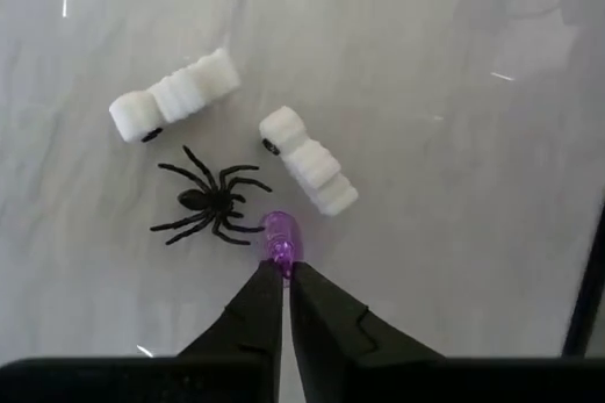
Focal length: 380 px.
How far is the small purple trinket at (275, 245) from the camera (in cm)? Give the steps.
Real size ≈ 1.3 cm
Opposite edges: (261, 246), (301, 244)
Size in pixels = sqrt((301 - 261)^2 + (246 - 244)^2) = 40 px
Depth = focal length * real size / size in pixels = 380 * 1.3 / 40 = 12.3 cm
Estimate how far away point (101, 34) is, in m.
0.099
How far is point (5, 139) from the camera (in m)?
0.098
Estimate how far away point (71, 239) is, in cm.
10.7
